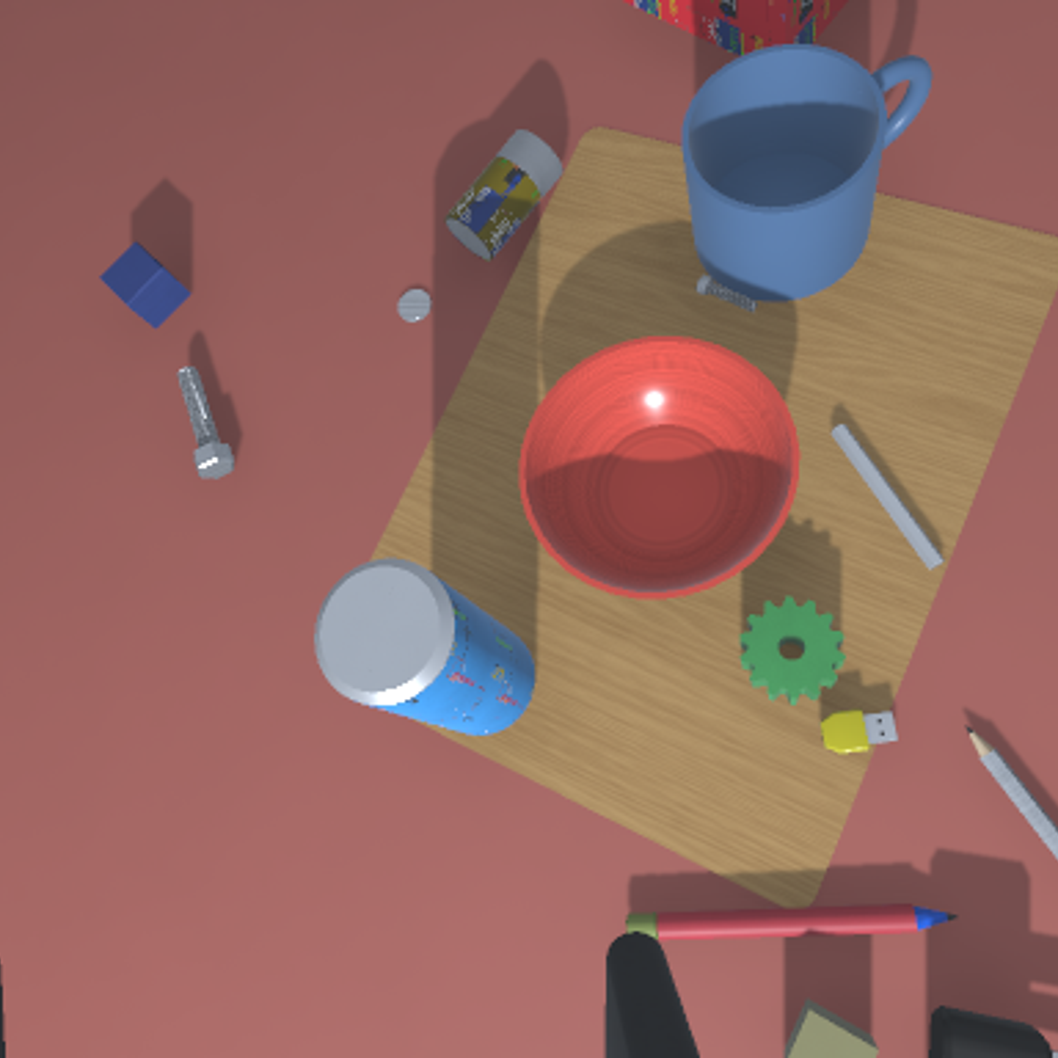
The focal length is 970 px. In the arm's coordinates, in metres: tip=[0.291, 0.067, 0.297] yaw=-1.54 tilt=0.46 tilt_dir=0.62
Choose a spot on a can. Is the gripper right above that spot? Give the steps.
Can: pixel (422, 651)
Going straight down, the gripper lands at: (666, 867)
Offset right in the image ≈ -0.066 m
Offset up in the image ≈ 0.076 m
Image right, in the arm's axes = (cos(yaw), sin(yaw)) = (cos(-1.54), sin(-1.54)) = (0.031, -1.000)
Image up, in the arm's axes = (-sin(yaw), cos(yaw)) = (1.000, 0.031)
Move = offset right × image right + offset up × image up = -0.066 × (0.031, -1.000) + 0.076 × (1.000, 0.031) = (0.074, 0.068) m
Goal = tip + move = (0.291, 0.067) + (0.074, 0.068) = (0.365, 0.135) m
Distance to move = √(0.074² + 0.068²) = 0.100 m
Lined up (within 0.02 m)? 0.100 ≥ 0.02, so no
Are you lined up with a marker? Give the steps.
Marker: pixel (786, 921)
Going straight down, the gripper lands at: (666, 867)
Offset right in the image ≈ 0.049 m
Offset up in the image ≈ -0.020 m
Image right, in the arm's axes = (cos(yaw), sin(yaw)) = (cos(-1.54), sin(-1.54)) = (0.031, -1.000)
Image up, in the arm's axes = (-sin(yaw), cos(yaw)) = (1.000, 0.031)
Move = offset right × image right + offset up × image up = 0.049 × (0.031, -1.000) + (-0.020) × (1.000, 0.031) = (-0.018, -0.050) m
Goal = tip + move = (0.291, 0.067) + (-0.018, -0.050) = (0.273, 0.017) m
Distance to move = √((-0.018)² + (-0.050)²) = 0.053 m
Lined up (within 0.02 m)? 0.053 ≥ 0.02, so no
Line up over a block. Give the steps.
Block: pixel (827, 1037)
Going straight down, the gripper lands at: (666, 867)
Offset right in the image ≈ 0.061 m
Offset up in the image ≈ -0.059 m
Image right, in the arm's axes = (cos(yaw), sin(yaw)) = (cos(-1.54), sin(-1.54)) = (0.031, -1.000)
Image up, in the arm's axes = (-sin(yaw), cos(yaw)) = (1.000, 0.031)
Move = offset right × image right + offset up × image up = 0.061 × (0.031, -1.000) + (-0.059) × (1.000, 0.031) = (-0.057, -0.063) m
Goal = tip + move = (0.291, 0.067) + (-0.057, -0.063) = (0.234, 0.004) m
Distance to move = √((-0.057)² + (-0.063)²) = 0.085 m
Lined up before the move (within 0.02 m)? 0.085 ≥ 0.02, so no
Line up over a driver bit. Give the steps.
Driver bit: pixel (888, 497)
Going straight down, the gripper lands at: (666, 867)
Offset right in the image ≈ 0.108 m
Offset up in the image ≈ 0.159 m
Image right, in the arm's axes = (cos(yaw), sin(yaw)) = (cos(-1.54), sin(-1.54)) = (0.031, -1.000)
Image up, in the arm's axes = (-sin(yaw), cos(yaw)) = (1.000, 0.031)
Move = offset right × image right + offset up × image up = 0.108 × (0.031, -1.000) + 0.159 × (1.000, 0.031) = (0.162, -0.103) m
Goal = tip + move = (0.291, 0.067) + (0.162, -0.103) = (0.453, -0.036) m
Distance to move = √(0.162² + (-0.103)²) = 0.192 m
Lined up before the move (within 0.02 m)? 0.192 ≥ 0.02, so no
